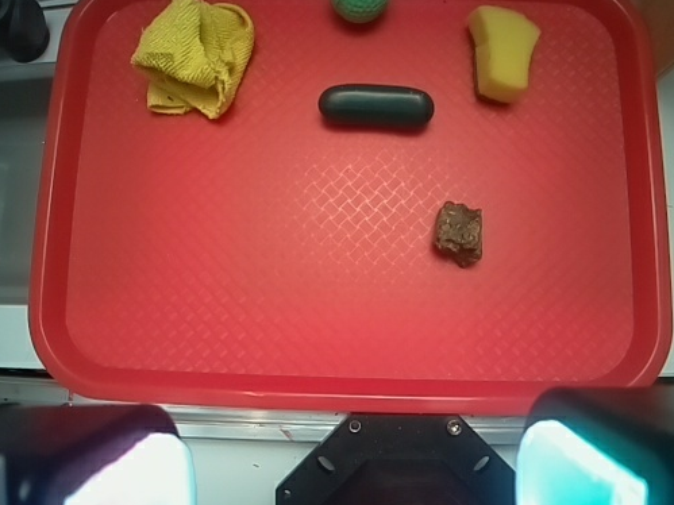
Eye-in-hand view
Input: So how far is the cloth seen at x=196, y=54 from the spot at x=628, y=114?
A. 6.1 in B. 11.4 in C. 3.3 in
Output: B. 11.4 in
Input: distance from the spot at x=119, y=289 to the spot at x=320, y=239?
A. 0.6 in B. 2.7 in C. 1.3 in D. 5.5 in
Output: D. 5.5 in
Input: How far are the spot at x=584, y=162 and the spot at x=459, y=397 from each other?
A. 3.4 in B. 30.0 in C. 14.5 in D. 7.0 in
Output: D. 7.0 in
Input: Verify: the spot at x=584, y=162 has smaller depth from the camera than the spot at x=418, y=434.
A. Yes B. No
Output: B. No
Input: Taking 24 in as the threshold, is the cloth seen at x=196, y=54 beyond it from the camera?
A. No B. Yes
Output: A. No
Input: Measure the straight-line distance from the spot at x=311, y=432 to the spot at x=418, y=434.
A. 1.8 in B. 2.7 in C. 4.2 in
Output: B. 2.7 in
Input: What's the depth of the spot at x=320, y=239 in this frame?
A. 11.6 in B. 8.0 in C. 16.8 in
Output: A. 11.6 in
